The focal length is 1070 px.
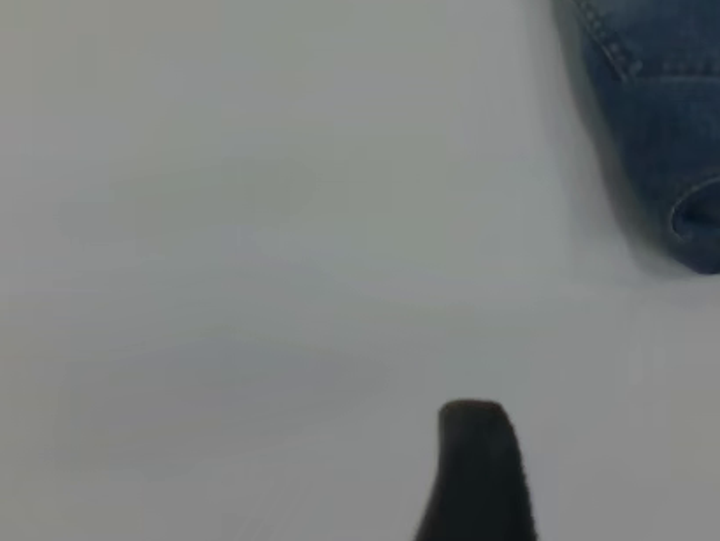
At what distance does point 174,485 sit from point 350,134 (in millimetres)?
176

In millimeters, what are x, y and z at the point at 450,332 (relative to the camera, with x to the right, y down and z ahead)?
(38, 26, 448)

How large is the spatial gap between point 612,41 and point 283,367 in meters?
0.216

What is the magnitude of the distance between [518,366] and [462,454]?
0.337 m

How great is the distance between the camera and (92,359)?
0.435 m

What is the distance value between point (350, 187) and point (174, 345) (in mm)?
106

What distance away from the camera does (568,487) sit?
1.381 ft

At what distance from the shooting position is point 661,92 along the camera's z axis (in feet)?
1.582

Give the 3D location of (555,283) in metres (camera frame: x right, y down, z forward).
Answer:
(0.084, 0.006, 0.461)

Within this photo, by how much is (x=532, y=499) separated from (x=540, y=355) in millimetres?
60

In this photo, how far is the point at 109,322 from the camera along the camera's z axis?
44.3cm

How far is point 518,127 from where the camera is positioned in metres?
0.496

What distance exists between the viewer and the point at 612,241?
1.546ft

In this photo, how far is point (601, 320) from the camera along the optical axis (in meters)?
0.454

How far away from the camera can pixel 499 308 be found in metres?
0.454

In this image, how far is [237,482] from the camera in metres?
0.416

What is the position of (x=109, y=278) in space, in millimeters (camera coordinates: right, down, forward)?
(-105, 3, 451)

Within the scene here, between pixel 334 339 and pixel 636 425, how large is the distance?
0.126m
